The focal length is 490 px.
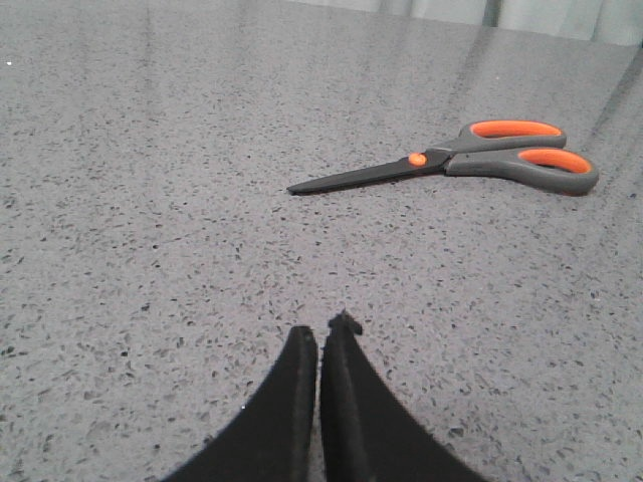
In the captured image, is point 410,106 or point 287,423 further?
point 410,106

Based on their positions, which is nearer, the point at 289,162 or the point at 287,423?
the point at 287,423

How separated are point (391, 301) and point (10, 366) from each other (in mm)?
129

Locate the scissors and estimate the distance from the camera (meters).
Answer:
(451, 166), 0.287 meters

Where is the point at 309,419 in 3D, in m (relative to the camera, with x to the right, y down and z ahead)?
(-0.002, 0.031, 0.077)

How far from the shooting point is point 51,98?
290mm

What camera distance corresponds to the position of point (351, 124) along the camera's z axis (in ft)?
1.066

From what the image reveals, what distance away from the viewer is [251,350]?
0.167 m

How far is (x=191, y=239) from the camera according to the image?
20.7 centimetres

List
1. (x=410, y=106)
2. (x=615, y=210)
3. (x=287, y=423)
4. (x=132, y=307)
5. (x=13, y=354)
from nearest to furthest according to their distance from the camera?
1. (x=287, y=423)
2. (x=13, y=354)
3. (x=132, y=307)
4. (x=615, y=210)
5. (x=410, y=106)

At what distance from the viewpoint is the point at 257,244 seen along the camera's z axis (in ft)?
0.694

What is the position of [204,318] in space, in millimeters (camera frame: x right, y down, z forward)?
(-41, 34, 175)

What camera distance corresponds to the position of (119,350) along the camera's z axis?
0.159 metres

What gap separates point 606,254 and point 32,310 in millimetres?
249

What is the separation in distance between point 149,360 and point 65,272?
5.3 centimetres

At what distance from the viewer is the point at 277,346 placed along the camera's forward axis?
0.170 metres

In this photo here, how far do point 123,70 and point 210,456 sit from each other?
0.326 meters

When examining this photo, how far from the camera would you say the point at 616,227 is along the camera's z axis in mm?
268
